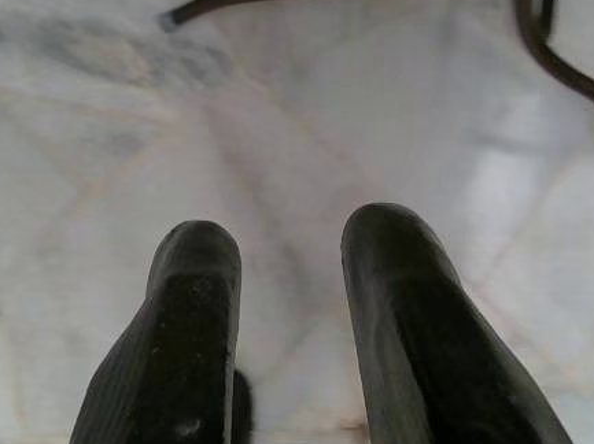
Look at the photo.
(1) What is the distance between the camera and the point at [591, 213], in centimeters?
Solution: 72 centimeters
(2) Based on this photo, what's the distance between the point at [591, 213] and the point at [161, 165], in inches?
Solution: 21 inches
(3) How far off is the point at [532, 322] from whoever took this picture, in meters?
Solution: 0.68 meters
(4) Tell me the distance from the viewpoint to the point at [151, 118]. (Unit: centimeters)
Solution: 68 centimeters
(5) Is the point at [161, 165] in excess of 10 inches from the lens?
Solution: yep
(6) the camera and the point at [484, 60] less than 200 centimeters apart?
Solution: yep
